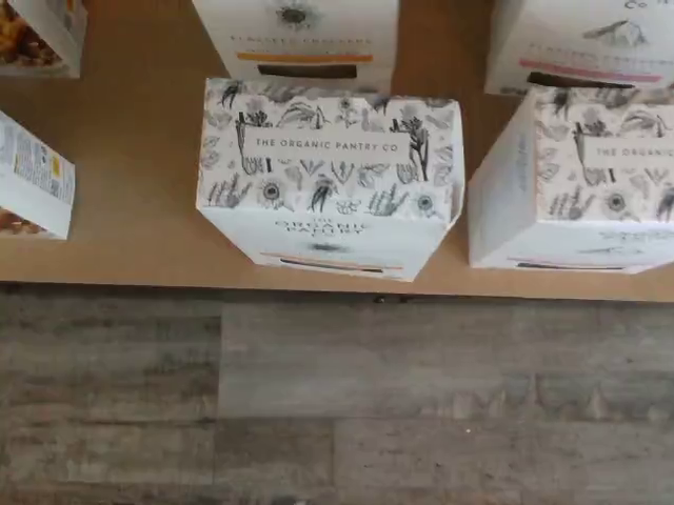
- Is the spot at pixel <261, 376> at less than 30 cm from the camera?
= No
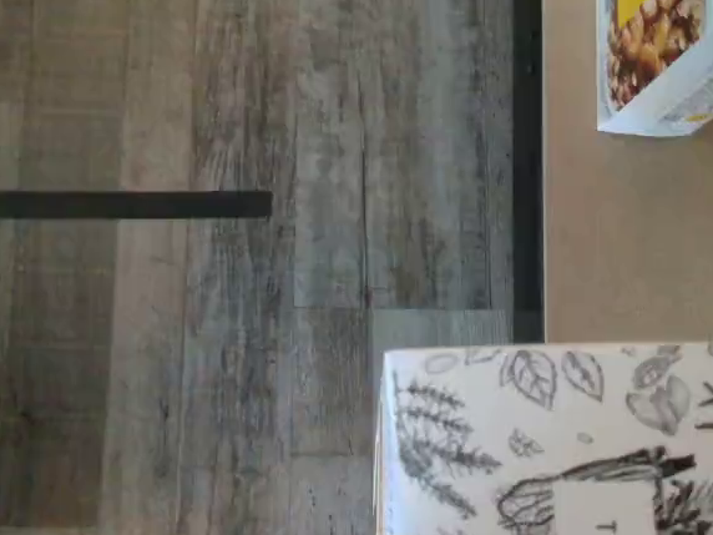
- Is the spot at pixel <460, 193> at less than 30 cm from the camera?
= No
